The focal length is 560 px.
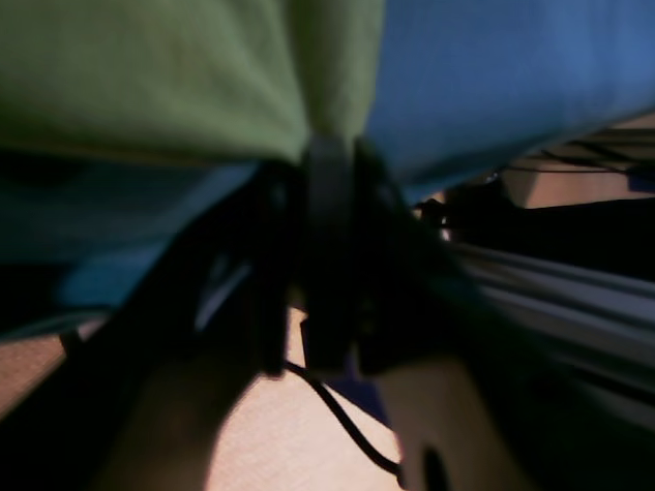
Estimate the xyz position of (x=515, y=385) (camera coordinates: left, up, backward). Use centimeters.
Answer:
(-2.1, -1.5, -6.3)

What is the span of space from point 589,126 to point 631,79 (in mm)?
35

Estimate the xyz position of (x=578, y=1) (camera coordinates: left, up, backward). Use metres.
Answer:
(-0.106, 0.103, -0.232)

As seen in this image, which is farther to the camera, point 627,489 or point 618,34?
point 618,34

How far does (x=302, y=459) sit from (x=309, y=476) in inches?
1.98

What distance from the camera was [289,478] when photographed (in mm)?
1178

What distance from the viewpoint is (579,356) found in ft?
0.79

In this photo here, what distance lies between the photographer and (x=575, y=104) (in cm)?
24.3

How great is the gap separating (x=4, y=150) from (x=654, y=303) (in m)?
0.25

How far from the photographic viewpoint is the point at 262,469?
3.712 feet

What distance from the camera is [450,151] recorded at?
214 millimetres

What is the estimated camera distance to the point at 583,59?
0.787 ft

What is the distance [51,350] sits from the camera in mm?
872

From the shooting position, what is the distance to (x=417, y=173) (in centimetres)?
21.2

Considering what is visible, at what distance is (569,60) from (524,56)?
0.101ft

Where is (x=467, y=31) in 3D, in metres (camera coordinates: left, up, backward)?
(-0.050, 0.077, -0.198)

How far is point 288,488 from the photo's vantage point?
3.886 ft

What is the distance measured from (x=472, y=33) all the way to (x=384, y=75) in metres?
0.04
